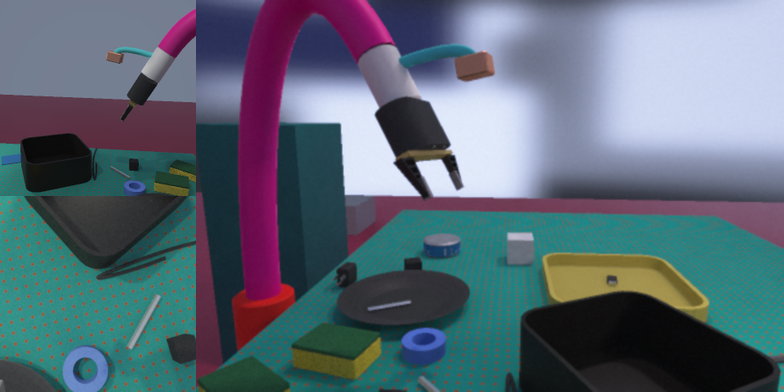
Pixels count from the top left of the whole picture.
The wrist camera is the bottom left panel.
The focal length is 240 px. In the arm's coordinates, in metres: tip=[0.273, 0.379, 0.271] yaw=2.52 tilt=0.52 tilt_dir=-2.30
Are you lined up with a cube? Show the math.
Cube: pixel (183, 348)
Going straight down, the gripper lands at: (89, 338)
Gap right in the picture ≈ 0.120 m
Gap up in the picture ≈ -0.013 m
Picture right, in the arm's axes = (cos(yaw), sin(yaw)) = (cos(2.52), sin(2.52)) = (-0.813, 0.582)
Picture up, in the arm's axes = (-sin(yaw), cos(yaw)) = (-0.582, -0.813)
Move = gap right · picture right + gap up · picture up = 0.120 · (-0.813, 0.582) + (-0.013) · (-0.582, -0.813) = (-0.090, 0.080) m
Goal = tip + move = (0.273, 0.379) + (-0.090, 0.080) = (0.183, 0.459) m
Distance to move = √((-0.090)² + 0.080²) = 0.120 m
Lined up (within 0.02 m)? 0.120 ≥ 0.02, so no
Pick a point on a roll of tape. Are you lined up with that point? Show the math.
Roll of tape: pixel (93, 381)
Going straight down, the gripper lands at: (89, 338)
Gap right in the picture ≈ 0.003 m
Gap up in the picture ≈ -0.049 m
Picture right, in the arm's axes = (cos(yaw), sin(yaw)) = (cos(2.52), sin(2.52)) = (-0.813, 0.582)
Picture up, in the arm's axes = (-sin(yaw), cos(yaw)) = (-0.582, -0.813)
Move = gap right · picture right + gap up · picture up = 0.003 · (-0.813, 0.582) + (-0.049) · (-0.582, -0.813) = (0.026, 0.042) m
Goal = tip + move = (0.273, 0.379) + (0.026, 0.042) = (0.299, 0.421) m
Distance to move = √(0.026² + 0.042²) = 0.049 m
Lined up (within 0.02 m)? 0.049 ≥ 0.02, so no
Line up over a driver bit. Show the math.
Driver bit: pixel (143, 322)
Going straight down, the gripper lands at: (89, 338)
Gap right in the picture ≈ 0.076 m
Gap up in the picture ≈ 0.021 m
Picture right, in the arm's axes = (cos(yaw), sin(yaw)) = (cos(2.52), sin(2.52)) = (-0.813, 0.582)
Picture up, in the arm's axes = (-sin(yaw), cos(yaw)) = (-0.582, -0.813)
Move = gap right · picture right + gap up · picture up = 0.076 · (-0.813, 0.582) + 0.021 · (-0.582, -0.813) = (-0.074, 0.027) m
Goal = tip + move = (0.273, 0.379) + (-0.074, 0.027) = (0.199, 0.406) m
Distance to move = √((-0.074)² + 0.027²) = 0.079 m
Lined up already (within 0.02 m)? 0.079 ≥ 0.02, so no
